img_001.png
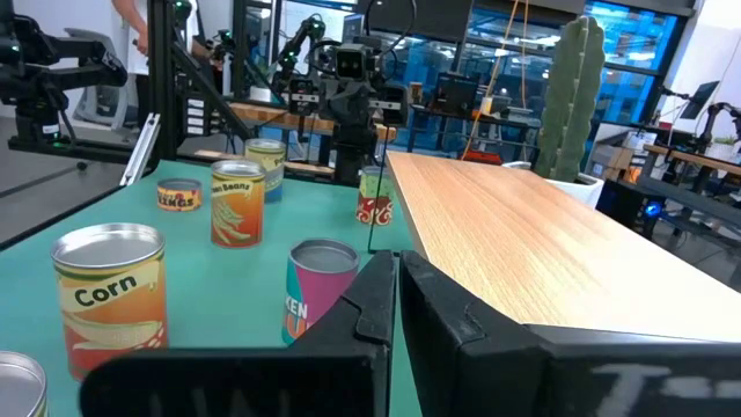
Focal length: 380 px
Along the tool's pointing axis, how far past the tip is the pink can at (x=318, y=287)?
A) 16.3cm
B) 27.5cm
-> A) 16.3cm
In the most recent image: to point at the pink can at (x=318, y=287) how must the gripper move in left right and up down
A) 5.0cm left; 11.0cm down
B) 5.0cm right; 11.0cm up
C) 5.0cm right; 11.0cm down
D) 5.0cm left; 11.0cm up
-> A) 5.0cm left; 11.0cm down
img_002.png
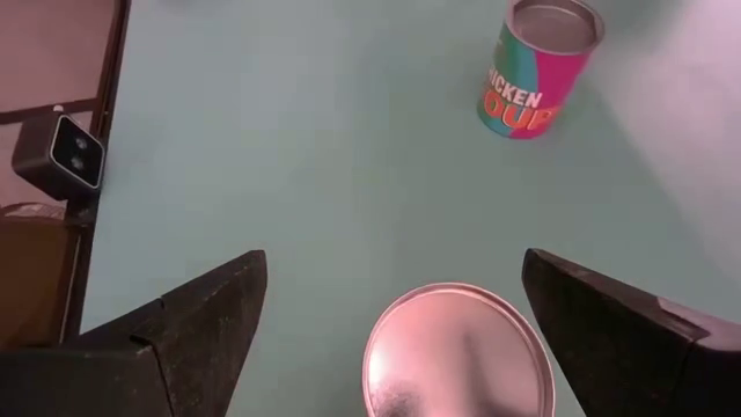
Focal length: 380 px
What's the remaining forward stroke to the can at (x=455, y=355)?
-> 1.9cm.
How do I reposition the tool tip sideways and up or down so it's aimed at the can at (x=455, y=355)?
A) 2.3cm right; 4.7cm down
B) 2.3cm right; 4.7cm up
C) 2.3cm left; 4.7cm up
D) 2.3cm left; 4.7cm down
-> A) 2.3cm right; 4.7cm down
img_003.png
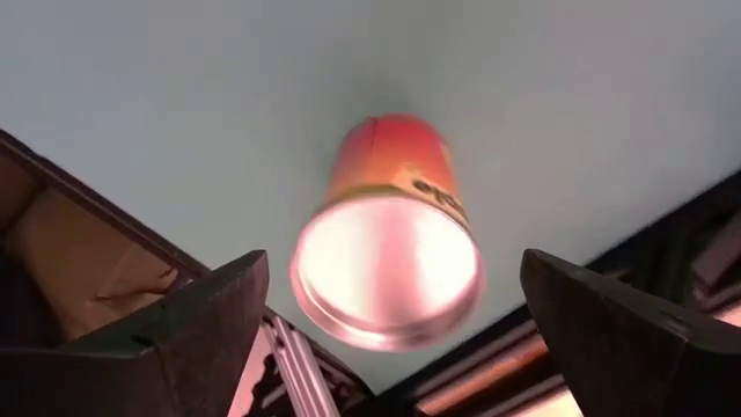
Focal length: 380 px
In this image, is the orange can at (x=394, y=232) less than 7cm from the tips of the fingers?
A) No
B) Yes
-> B) Yes
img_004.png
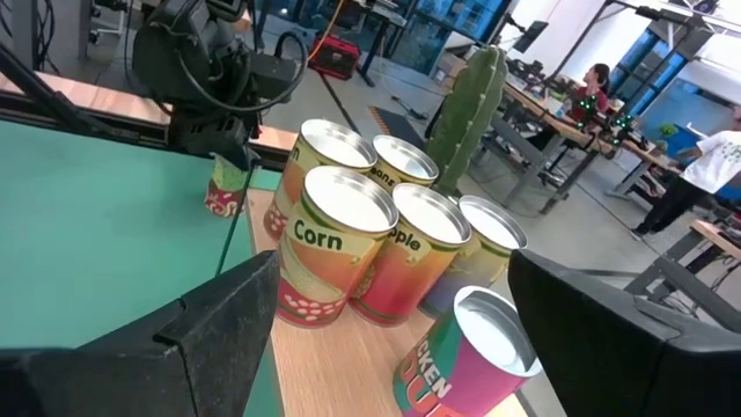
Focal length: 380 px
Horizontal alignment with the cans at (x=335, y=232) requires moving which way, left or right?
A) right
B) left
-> B) left
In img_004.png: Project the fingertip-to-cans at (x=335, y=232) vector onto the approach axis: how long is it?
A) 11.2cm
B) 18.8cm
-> A) 11.2cm
